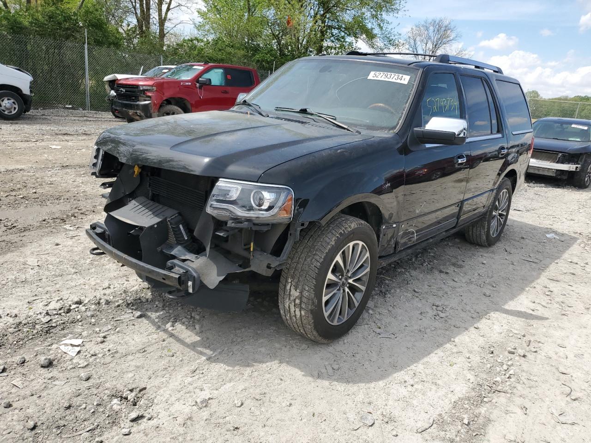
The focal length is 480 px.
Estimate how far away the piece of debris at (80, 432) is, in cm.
239.5
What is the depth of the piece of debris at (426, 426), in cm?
266.8
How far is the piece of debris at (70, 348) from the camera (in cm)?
305.9
